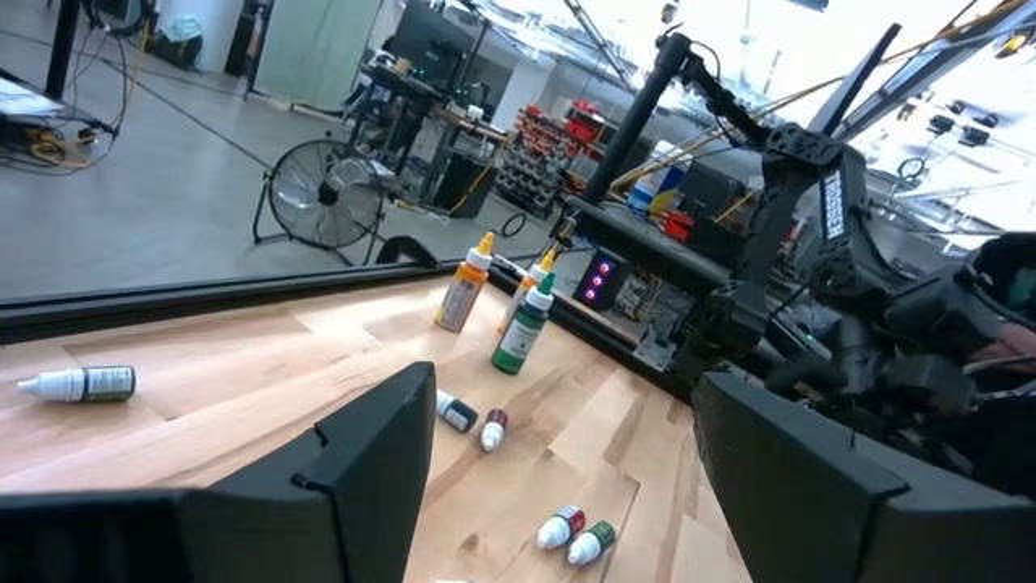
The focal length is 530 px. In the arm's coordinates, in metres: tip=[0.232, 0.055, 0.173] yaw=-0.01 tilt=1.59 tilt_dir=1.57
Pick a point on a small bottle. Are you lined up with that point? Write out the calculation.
Small bottle: pixel (94, 382)
Where the gripper would land if lowered straight down: below the image
Offset right in the image ≈ -0.197 m
Offset up in the image ≈ 0.168 m
Image right, in the arm's axes = (cos(yaw), sin(yaw)) = (cos(-0.01), sin(-0.01)) = (1.000, -0.010)
Image up, in the arm's axes = (-sin(yaw), cos(yaw)) = (0.010, 1.000)
Move = offset right × image right + offset up × image up = -0.197 × (1.000, -0.010) + 0.168 × (0.010, 1.000) = (-0.195, 0.170) m
Target = tip + move = (0.232, 0.055) + (-0.195, 0.170) = (0.037, 0.225) m
Length of the move = √((-0.195)² + 0.170²) = 0.259 m
Lined up (within 0.02 m)? 0.259 ≥ 0.02, so no
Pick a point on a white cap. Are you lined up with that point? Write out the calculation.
White cap: pixel (491, 429)
Where the gripper would land if lowered straight down: below the image
Offset right in the image ≈ 0.045 m
Offset up in the image ≈ 0.278 m
Image right, in the arm's axes = (cos(yaw), sin(yaw)) = (cos(-0.01), sin(-0.01)) = (1.000, -0.010)
Image up, in the arm's axes = (-sin(yaw), cos(yaw)) = (0.010, 1.000)
Move = offset right × image right + offset up × image up = 0.045 × (1.000, -0.010) + 0.278 × (0.010, 1.000) = (0.048, 0.278) m
Target = tip + move = (0.232, 0.055) + (0.048, 0.278) = (0.280, 0.333) m
Length of the move = √(0.048² + 0.278²) = 0.282 m
Lined up (within 0.02 m)? 0.282 ≥ 0.02, so no
